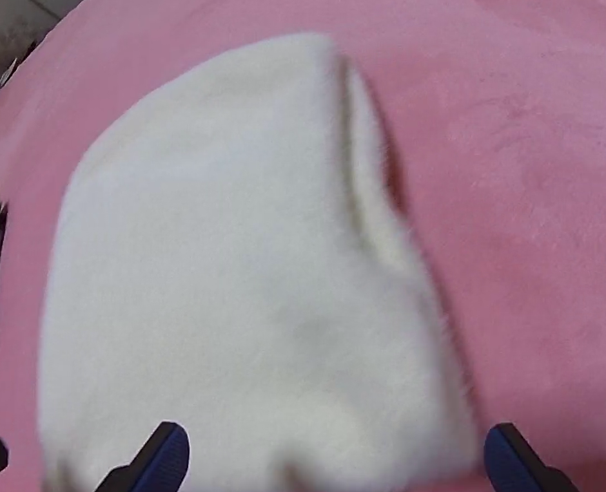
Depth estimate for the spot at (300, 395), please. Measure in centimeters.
14.3
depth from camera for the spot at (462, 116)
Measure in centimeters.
20.5
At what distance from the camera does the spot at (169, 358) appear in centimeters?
17.3
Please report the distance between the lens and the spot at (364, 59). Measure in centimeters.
25.8
